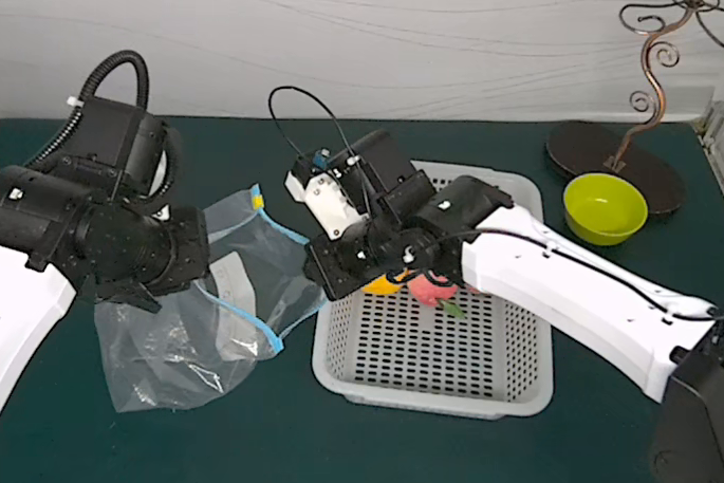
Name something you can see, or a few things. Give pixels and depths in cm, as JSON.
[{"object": "green plastic bowl", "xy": [605, 209], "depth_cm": 111.8}, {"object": "bronze wire jewelry stand", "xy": [576, 150], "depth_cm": 119.1}]
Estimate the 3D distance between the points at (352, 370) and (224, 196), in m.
0.286
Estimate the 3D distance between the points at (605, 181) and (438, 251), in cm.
58.5
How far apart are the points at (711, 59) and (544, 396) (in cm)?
50.2
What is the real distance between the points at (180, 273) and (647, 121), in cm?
73.6
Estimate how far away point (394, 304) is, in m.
1.025
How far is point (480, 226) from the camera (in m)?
0.608
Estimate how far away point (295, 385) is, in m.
0.841
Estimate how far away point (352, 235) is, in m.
0.752
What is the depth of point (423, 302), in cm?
100.4
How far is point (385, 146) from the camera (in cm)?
67.7
